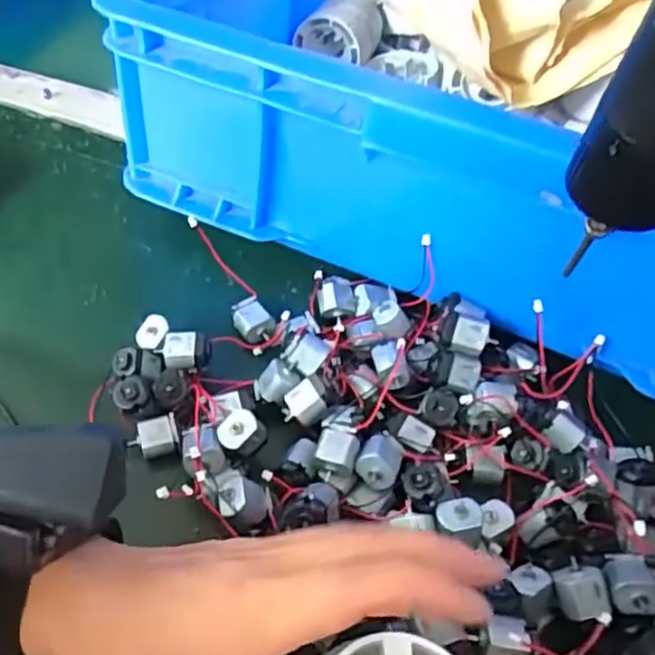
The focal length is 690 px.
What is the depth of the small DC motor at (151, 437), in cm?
34.2
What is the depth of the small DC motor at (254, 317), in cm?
38.7
